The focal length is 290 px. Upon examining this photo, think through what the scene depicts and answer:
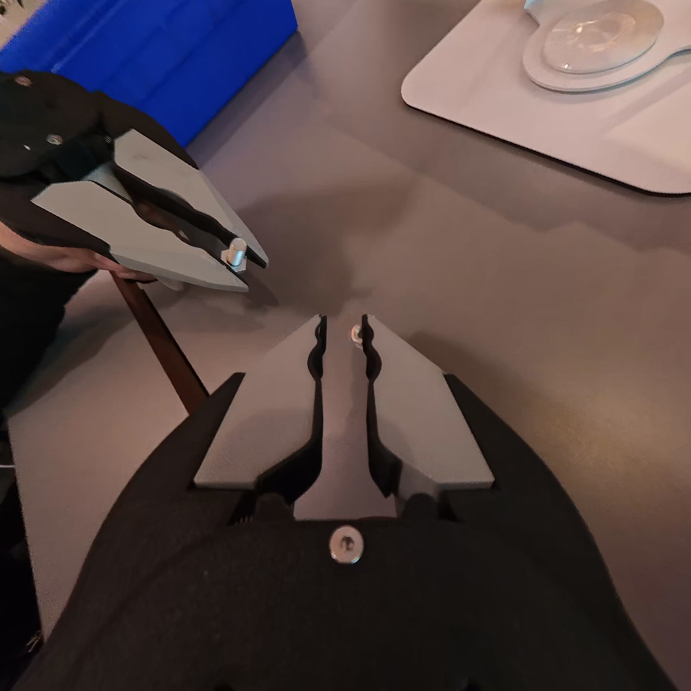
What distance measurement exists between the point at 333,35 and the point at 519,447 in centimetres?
42.6

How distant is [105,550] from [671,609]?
0.19 meters

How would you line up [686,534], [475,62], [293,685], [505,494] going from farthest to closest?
1. [475,62]
2. [686,534]
3. [505,494]
4. [293,685]

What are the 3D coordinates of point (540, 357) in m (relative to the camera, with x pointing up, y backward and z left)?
(-0.006, -0.150, -0.101)

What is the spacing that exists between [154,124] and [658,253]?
279 mm

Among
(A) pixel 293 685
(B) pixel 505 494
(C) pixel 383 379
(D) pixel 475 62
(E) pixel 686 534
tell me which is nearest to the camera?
(A) pixel 293 685

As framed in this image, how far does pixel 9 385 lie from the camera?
0.27 meters

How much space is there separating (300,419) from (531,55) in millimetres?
293

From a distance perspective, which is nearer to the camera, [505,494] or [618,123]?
[505,494]

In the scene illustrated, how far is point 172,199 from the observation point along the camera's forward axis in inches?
6.19

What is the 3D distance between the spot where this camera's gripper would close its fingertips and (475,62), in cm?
24.0

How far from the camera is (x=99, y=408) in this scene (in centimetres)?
24.0

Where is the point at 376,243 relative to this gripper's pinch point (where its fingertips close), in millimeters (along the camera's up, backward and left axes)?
(57, -52, -22)

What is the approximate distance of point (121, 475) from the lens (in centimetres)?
21.0

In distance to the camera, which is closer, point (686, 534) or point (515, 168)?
point (686, 534)

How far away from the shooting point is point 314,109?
27.7cm

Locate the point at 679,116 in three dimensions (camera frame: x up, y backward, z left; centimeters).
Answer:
(12.9, -16.2, -18.7)

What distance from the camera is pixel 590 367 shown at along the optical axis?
0.14m

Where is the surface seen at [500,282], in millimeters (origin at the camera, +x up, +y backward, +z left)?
(37, -169, -90)

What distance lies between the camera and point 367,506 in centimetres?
15.3

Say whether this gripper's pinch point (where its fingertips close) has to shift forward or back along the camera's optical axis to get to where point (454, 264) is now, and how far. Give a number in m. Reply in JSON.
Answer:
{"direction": "forward", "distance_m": 0.029}

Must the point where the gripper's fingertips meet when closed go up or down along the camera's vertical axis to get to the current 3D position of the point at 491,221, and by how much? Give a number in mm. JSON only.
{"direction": "up", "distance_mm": 63}

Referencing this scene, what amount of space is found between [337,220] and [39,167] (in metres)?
0.17

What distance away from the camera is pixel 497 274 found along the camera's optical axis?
6.71 inches

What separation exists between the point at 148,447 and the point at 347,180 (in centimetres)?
25.3

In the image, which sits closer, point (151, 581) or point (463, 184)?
point (151, 581)

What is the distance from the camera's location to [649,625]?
11.0 centimetres
